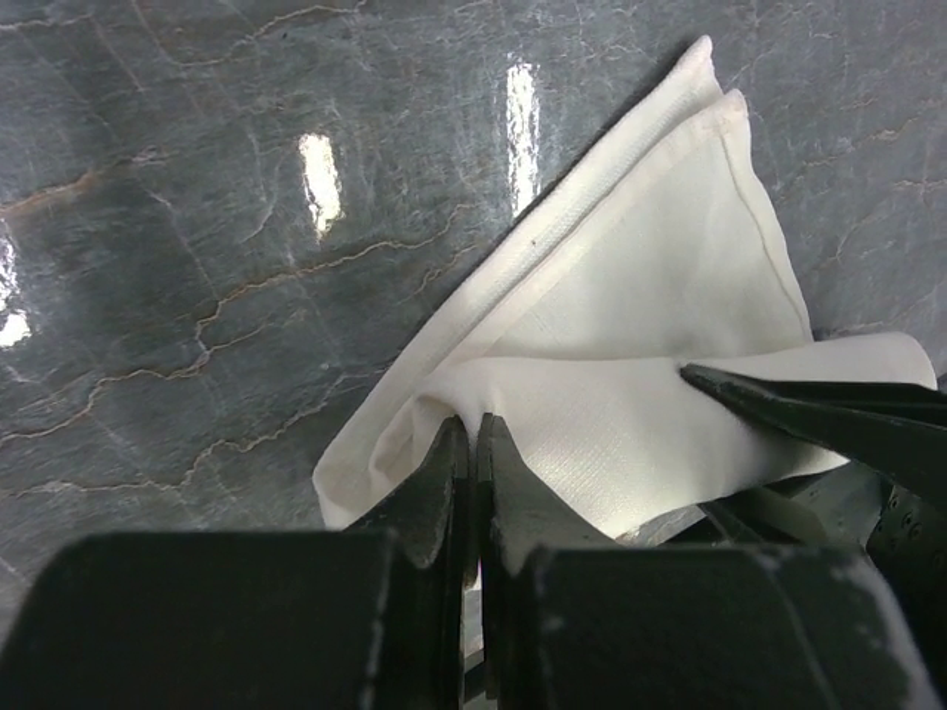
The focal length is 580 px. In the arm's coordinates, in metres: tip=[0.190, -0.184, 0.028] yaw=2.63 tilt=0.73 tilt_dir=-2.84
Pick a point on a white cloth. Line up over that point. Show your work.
White cloth: at (648, 266)
Where the gripper would land: (435, 398)
Error right in the image ≈ 0.079 m
Error up in the image ≈ 0.028 m
Image right, in the arm's axes = (cos(yaw), sin(yaw)) = (cos(2.63), sin(2.63)) = (-0.872, 0.490)
Image up, in the arm's axes = (-sin(yaw), cos(yaw)) = (-0.490, -0.872)
Move = error right × image right + error up × image up = 0.079 × (-0.872, 0.490) + 0.028 × (-0.490, -0.872) = (-0.083, 0.014) m
New position = tip + move = (0.190, -0.184) + (-0.083, 0.014) = (0.107, -0.170) m
Length of the move = √((-0.083)² + 0.014²) = 0.084 m
Already lined up (within 0.02 m)? 0.084 ≥ 0.02, so no
